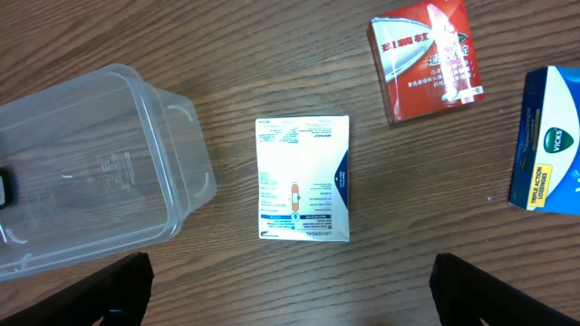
Would the container near (105, 163) be too far for the gripper if its fingertips can move just 40 centimetres? (Y/N) -> N.
To bring the red box near (420, 34) to the blue box near (545, 191), is the motion to the right or to the left in the image? -> Right.
In screen terms, is the red box near (420, 34) up or down from the blue box near (545, 191)? -> Up.
fingertips short of the blue box near (545, 191) after moving the gripper 5 centimetres forward? (Y/N) -> Y.
